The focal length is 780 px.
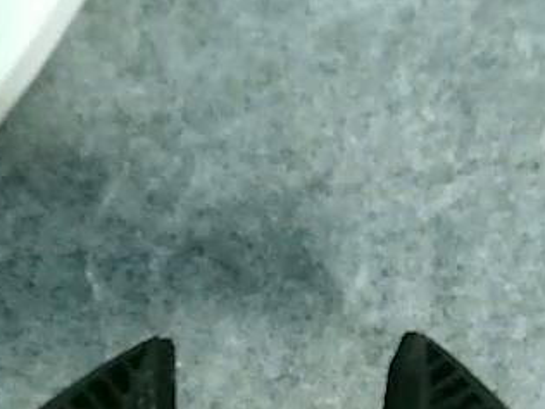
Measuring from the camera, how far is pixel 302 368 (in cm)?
14.4

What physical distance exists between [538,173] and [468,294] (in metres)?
0.025

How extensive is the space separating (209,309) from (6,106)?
5.0cm

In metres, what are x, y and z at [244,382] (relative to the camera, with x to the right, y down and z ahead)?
(-0.005, 0.033, 0.144)

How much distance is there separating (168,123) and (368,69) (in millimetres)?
36

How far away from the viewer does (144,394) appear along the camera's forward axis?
0.370 feet

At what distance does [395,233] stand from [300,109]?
0.093 ft

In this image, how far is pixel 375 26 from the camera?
5.38 inches

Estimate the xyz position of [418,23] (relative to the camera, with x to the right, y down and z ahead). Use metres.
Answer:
(0.025, -0.031, 0.137)

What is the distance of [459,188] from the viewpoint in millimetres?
141

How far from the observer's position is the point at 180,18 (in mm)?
135

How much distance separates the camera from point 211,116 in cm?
13.7

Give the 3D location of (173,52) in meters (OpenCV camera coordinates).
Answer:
(-0.017, -0.026, 0.135)

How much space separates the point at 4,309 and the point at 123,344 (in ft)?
0.073

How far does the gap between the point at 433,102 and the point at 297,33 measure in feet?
0.088

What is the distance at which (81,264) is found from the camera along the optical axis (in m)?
0.139

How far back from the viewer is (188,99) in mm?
136

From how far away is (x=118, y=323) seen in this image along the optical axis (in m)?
0.141
